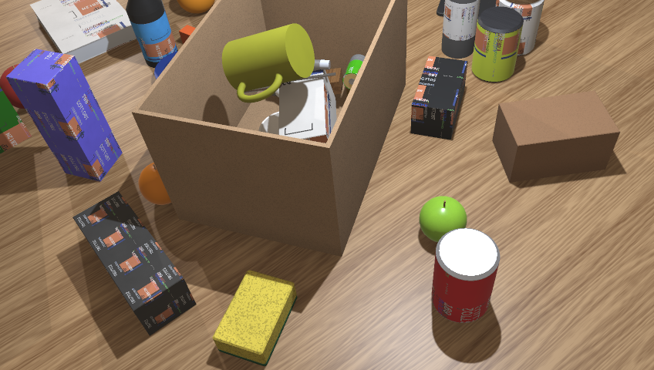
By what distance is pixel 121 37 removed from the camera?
3.979 feet

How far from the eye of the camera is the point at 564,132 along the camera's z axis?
2.799 ft

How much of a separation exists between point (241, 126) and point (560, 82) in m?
0.557

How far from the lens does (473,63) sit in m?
1.060

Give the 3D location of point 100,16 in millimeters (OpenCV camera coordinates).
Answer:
(-466, -347, 1236)

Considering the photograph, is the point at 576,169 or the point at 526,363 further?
the point at 576,169

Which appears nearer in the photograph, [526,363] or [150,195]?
[526,363]

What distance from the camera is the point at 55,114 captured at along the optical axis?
870mm

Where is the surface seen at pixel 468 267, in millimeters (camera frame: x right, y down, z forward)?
(162, 95, 688)

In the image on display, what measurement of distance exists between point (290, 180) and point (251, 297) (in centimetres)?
16.1

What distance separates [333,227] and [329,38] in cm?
39.5

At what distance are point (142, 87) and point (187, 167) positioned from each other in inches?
15.68

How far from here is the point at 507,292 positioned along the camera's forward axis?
786 millimetres

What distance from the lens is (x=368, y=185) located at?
92.4cm

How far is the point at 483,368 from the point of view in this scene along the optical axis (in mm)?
723

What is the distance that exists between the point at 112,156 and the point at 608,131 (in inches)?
30.14

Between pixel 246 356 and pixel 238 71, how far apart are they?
37.6cm

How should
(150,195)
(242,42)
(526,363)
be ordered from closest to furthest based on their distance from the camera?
(526,363) < (242,42) < (150,195)

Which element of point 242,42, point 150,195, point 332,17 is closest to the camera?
point 242,42

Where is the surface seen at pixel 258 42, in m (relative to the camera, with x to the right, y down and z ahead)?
(-0.091, -0.191, 0.801)

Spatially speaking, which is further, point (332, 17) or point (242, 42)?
point (332, 17)

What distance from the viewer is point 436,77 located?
3.207ft

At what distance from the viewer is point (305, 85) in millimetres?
887
